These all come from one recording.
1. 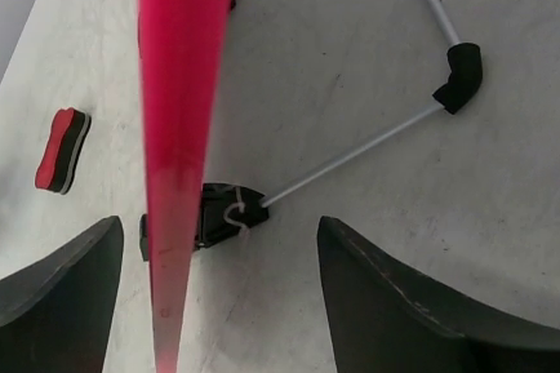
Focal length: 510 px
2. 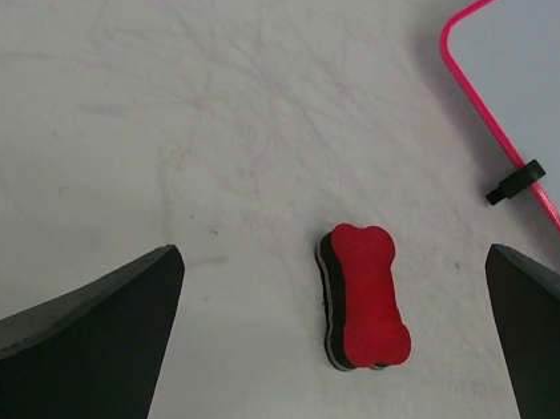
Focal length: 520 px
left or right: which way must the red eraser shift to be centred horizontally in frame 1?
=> Right
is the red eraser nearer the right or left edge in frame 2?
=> Right
